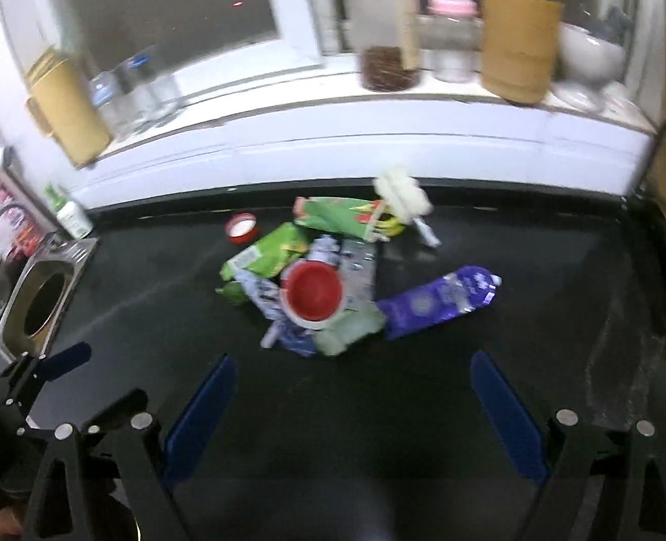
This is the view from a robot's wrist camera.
[INFO] point (535, 340) depth (from camera) (cm): 30.1
[INFO] point (222, 492) depth (from camera) (cm): 27.1
[INFO] 3D dist point (541, 168) to point (216, 303) (cm): 50.0
[INFO] line length point (187, 147) to point (353, 358) (cm): 41.2
[INFO] straight-line distance point (535, 340) to point (222, 492) (cm): 39.6
[INFO] farther item, point (216, 303) vs point (293, 485): point (216, 303)
[INFO] point (353, 358) depth (from camera) (cm): 34.0
